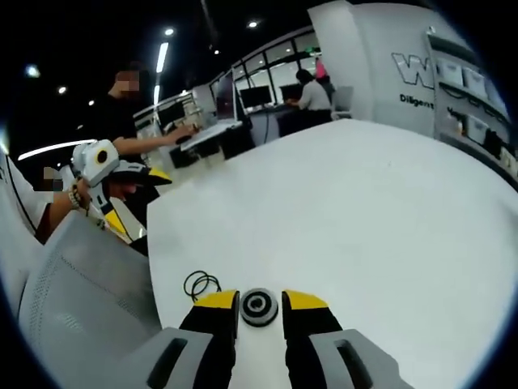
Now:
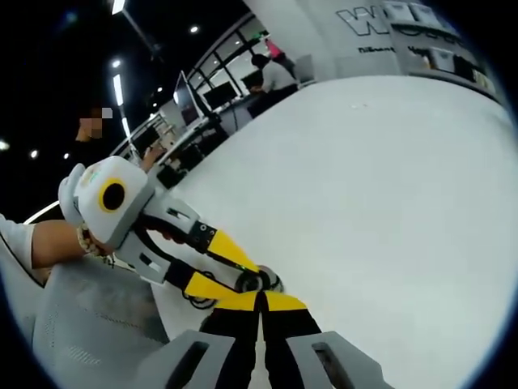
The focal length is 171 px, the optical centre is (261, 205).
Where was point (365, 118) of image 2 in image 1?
[385, 177]
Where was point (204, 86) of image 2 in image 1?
[243, 81]
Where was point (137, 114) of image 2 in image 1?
[171, 87]
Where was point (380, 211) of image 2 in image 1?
[369, 270]
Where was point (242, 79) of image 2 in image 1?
[281, 87]
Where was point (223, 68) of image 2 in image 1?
[267, 70]
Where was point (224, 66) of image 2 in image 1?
[268, 68]
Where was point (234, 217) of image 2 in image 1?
[246, 233]
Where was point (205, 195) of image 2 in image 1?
[221, 199]
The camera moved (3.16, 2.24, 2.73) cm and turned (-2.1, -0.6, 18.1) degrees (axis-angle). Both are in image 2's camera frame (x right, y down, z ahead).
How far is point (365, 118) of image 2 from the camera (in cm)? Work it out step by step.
Match in image 1: (385, 177)
Lens distortion: too large to triangulate
Depth by eye ≈ 27.6 cm
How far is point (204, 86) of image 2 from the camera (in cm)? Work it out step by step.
Match in image 1: (243, 81)
Lens distortion: too large to triangulate
Depth by eye ≈ 364.3 cm
